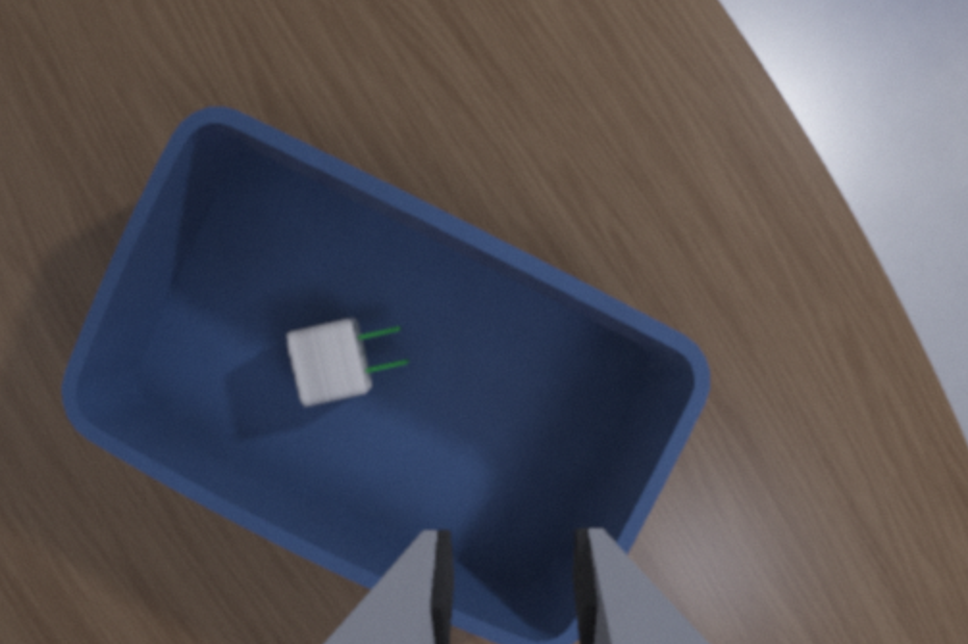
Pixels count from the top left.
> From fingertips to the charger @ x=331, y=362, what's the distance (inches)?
Close to 5.7 in.
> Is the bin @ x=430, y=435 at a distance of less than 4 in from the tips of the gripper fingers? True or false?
false
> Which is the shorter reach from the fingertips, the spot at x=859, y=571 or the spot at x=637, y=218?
Nearer: the spot at x=637, y=218
